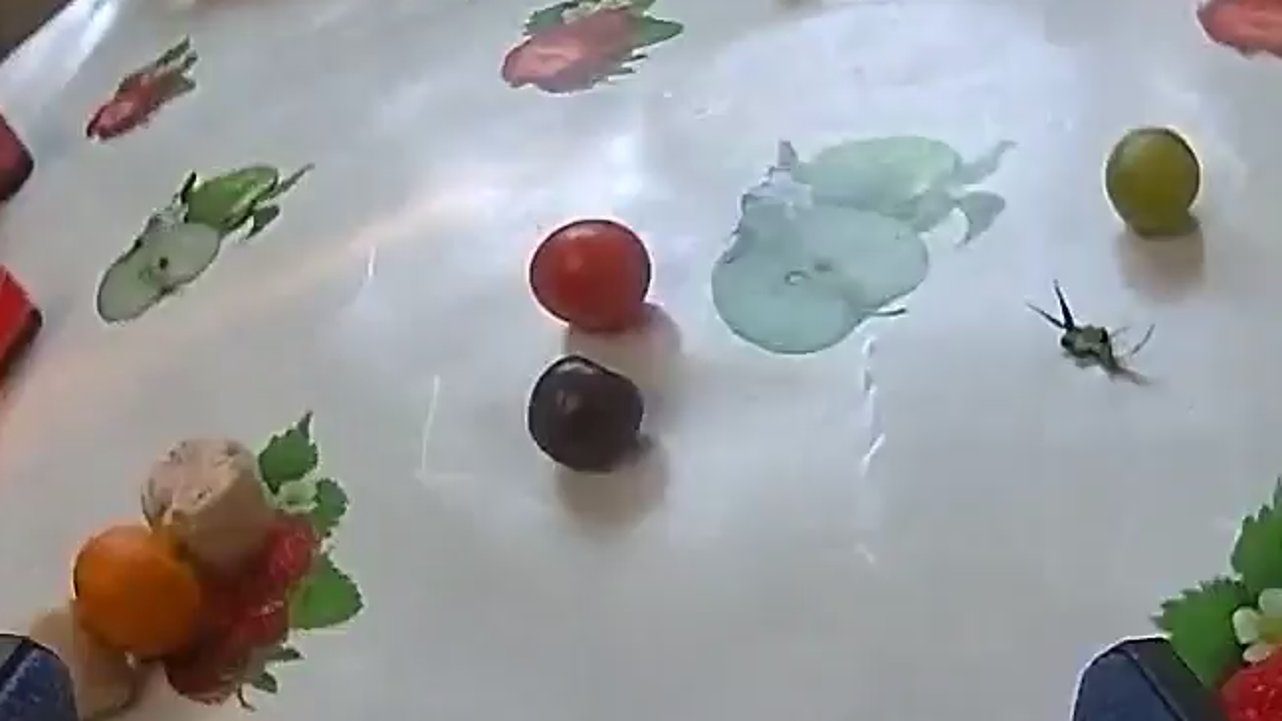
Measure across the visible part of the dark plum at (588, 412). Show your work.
Physical size ≈ 3.0 cm
Opposite edges: (526, 412), (646, 412)
Apparent size = 646 − 526 = 120 px
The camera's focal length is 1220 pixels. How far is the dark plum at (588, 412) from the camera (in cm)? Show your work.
Distance = focal length × physical size / apparent size = 1220 × 3.0 / 120 = 30.5 cm
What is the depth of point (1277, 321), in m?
0.262
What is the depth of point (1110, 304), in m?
0.288
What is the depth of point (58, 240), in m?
0.528
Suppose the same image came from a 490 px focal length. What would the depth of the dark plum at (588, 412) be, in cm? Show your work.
Distance = focal length × physical size / apparent size = 490 × 3.0 / 120 = 12.2 cm
